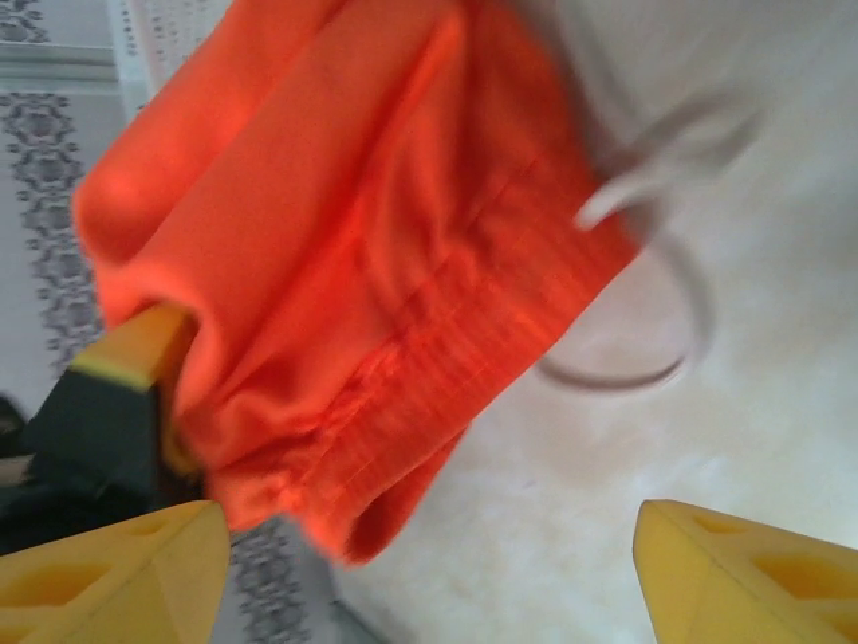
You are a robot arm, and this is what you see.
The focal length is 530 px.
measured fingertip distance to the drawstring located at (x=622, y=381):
0.117 m.
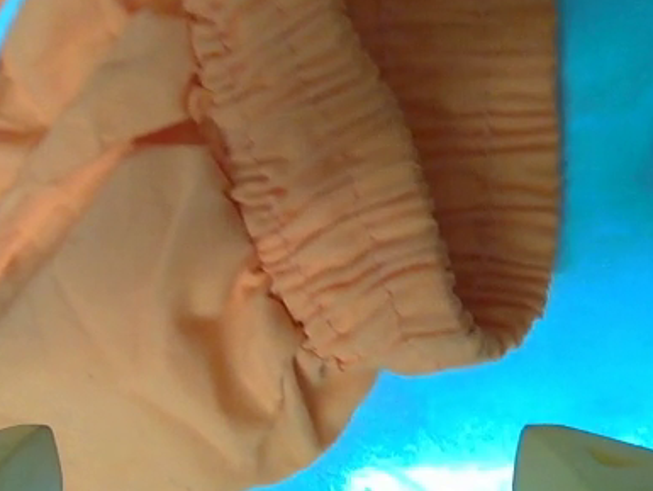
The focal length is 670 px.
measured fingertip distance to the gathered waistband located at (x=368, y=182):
0.051 m.
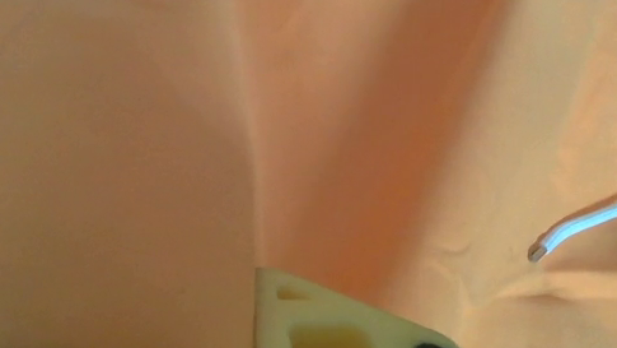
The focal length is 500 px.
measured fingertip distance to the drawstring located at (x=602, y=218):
0.223 m.
